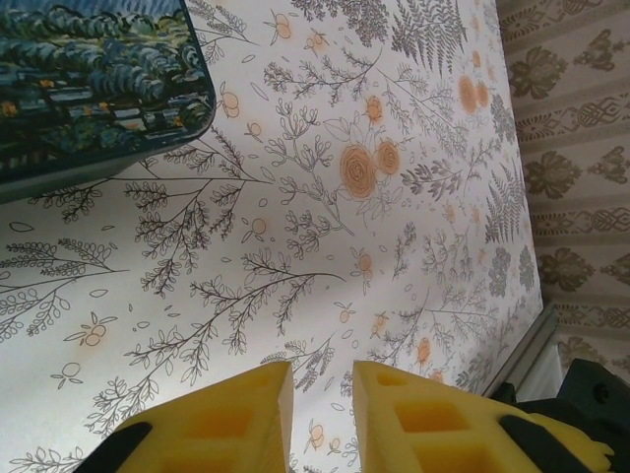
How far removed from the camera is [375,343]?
11.03 inches

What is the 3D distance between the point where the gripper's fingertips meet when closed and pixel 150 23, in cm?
10.4

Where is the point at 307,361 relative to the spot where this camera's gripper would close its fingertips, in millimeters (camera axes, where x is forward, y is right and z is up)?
(141, -8, -41)

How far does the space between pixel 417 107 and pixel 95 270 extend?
0.938 feet

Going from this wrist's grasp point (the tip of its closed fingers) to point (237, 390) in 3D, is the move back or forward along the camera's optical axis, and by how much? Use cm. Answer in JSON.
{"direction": "back", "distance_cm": 1.9}

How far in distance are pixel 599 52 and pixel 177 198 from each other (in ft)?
1.782

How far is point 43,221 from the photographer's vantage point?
0.146 metres

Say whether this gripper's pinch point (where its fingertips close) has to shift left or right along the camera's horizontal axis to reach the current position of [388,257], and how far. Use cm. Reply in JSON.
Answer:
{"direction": "right", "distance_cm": 5.2}

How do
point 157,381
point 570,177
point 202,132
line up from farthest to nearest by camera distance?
1. point 570,177
2. point 157,381
3. point 202,132

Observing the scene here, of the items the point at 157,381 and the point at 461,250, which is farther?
the point at 461,250

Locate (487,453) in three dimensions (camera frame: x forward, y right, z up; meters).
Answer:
(0.058, 0.026, -0.033)

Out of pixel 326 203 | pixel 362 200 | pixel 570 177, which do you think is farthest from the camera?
pixel 570 177

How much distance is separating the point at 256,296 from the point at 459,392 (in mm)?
152

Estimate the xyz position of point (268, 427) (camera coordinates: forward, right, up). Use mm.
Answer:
(66, -9, -33)

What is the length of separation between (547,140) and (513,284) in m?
0.215

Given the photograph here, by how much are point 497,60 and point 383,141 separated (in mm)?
289

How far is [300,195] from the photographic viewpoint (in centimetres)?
23.8

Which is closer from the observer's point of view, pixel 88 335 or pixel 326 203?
pixel 88 335

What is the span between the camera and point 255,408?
0.068 m

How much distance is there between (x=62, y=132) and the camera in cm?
8.8

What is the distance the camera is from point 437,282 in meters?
0.345

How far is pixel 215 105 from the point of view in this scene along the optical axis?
117 mm

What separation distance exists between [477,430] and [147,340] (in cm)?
14.9

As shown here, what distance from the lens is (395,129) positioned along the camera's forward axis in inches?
12.29

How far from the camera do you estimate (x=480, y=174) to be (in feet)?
1.392

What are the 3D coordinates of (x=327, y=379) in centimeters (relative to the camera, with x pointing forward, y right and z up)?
(24.5, 0.6, -9.1)

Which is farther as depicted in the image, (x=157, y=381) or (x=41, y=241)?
(x=157, y=381)
